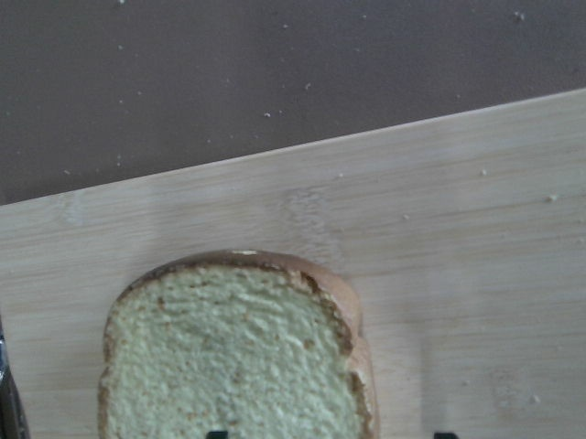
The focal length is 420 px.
Let me know the depth of point <27, 404>. (Unit: inches)
Looks like 8.3in.
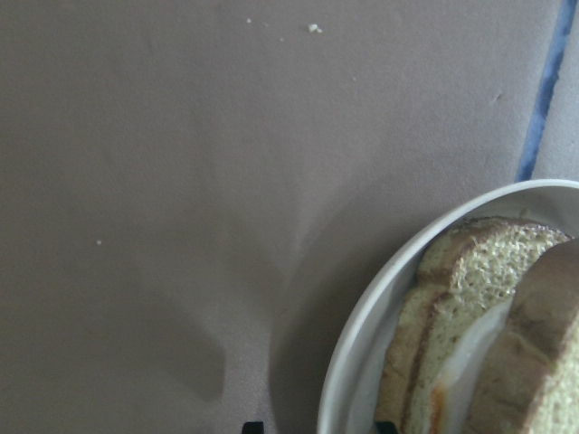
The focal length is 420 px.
Let me know the depth of point <148, 103>. (Unit: inches)
Looks like 5.5in.
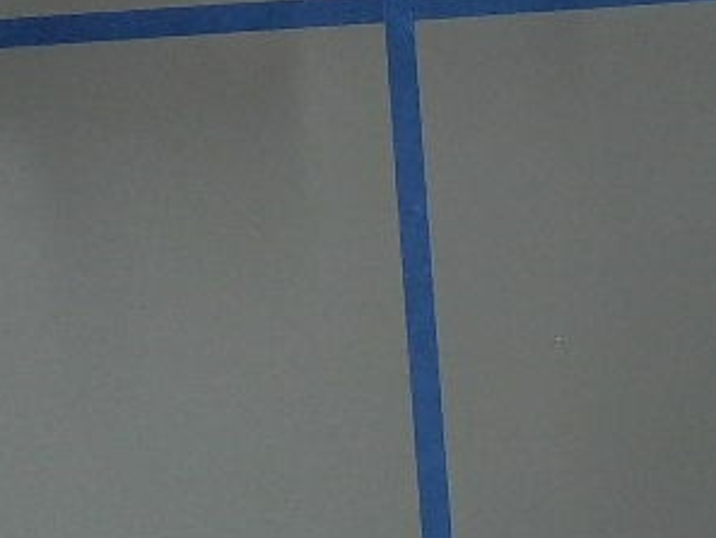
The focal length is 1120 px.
Let me know the depth of point <642, 510>. (Unit: inches)
Looks like 14.4in.
